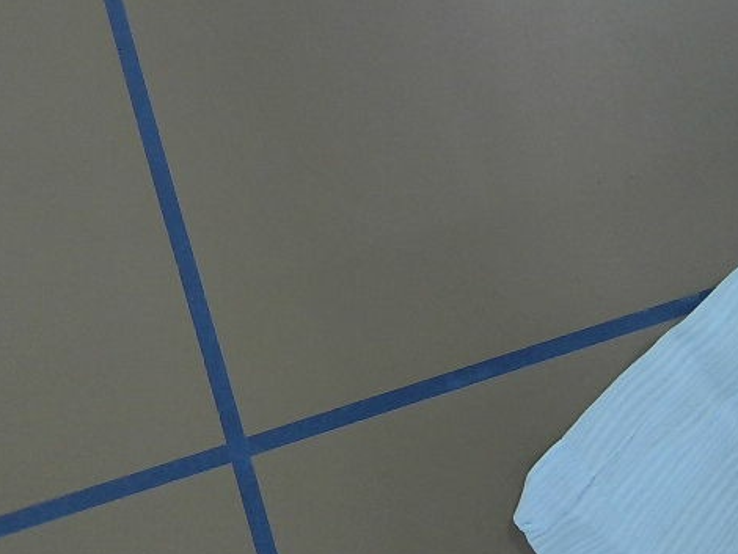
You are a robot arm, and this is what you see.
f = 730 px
distance from camera to the point at (495, 504)? Answer: Somewhere near 15.1 inches.
The point at (223, 68) — depth? Answer: Depth: 16.4 inches.
Camera-to-point at (517, 13) range? Answer: Approximately 17.2 inches.
Estimate how far from the lens the point at (471, 507) is. Answer: Close to 15.1 inches.
From where this photo was taken, how far away is the point at (493, 212)? Answer: 16.2 inches.
Work out how far the point at (658, 181) is from the camera's viewpoint. Answer: Depth: 16.7 inches.
